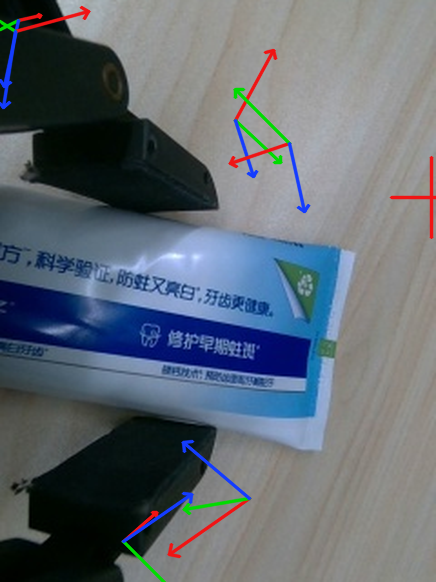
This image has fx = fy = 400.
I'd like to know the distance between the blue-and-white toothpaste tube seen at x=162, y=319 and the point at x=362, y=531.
9.6 centimetres

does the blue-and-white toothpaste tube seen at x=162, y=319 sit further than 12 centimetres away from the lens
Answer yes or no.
No

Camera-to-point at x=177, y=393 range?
9.1 centimetres

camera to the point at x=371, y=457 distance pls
12.5 centimetres

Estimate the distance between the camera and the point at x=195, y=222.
11.0 centimetres

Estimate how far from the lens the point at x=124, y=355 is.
8.6 centimetres

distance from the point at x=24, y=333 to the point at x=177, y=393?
3.5 centimetres

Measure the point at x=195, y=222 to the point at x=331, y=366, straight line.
5.7 centimetres

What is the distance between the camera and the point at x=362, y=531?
12.5 centimetres

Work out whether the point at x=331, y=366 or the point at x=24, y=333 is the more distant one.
The point at x=331, y=366

